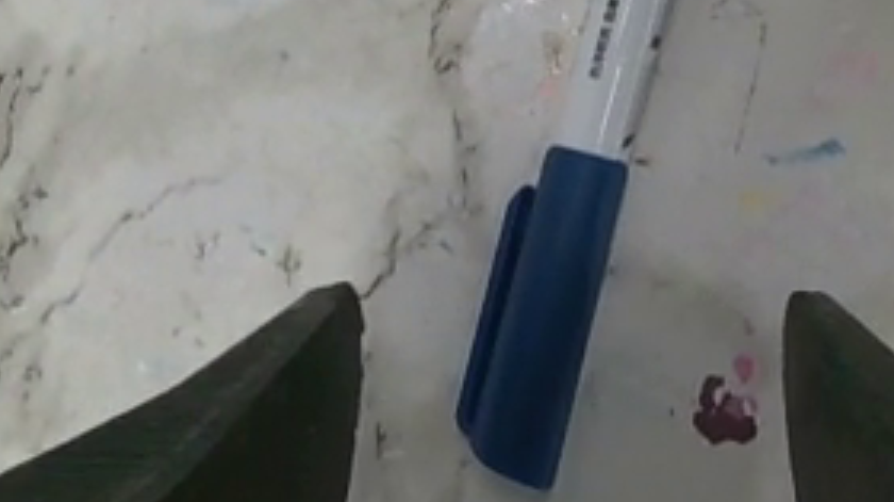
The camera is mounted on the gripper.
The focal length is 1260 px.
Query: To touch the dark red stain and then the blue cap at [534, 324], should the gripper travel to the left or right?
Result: left
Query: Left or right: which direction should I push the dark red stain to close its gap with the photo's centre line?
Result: left
